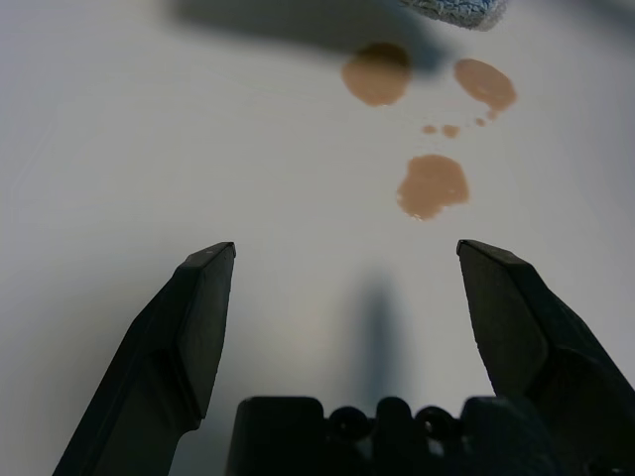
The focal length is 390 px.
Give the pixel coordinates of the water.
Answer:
(432,185)

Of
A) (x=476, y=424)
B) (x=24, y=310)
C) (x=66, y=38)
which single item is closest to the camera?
(x=476, y=424)

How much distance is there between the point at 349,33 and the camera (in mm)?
257

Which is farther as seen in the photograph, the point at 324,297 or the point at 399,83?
the point at 399,83

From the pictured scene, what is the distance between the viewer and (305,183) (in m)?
0.192

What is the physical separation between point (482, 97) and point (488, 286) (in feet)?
0.615

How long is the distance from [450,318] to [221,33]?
0.680 feet

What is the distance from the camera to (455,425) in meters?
0.062

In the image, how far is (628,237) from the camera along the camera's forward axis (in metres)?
0.208

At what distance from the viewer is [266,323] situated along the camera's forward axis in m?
0.157

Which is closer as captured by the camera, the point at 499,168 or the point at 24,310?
the point at 24,310

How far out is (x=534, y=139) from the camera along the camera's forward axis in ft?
0.771

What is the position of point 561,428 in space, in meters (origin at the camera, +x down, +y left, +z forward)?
(0.037, -0.047, 0.076)

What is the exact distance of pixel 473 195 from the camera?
206mm

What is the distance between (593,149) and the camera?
24.0 centimetres

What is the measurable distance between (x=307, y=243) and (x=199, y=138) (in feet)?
0.253

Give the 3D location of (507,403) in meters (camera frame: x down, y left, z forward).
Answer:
(0.027, -0.031, 0.064)

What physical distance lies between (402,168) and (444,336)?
0.090m
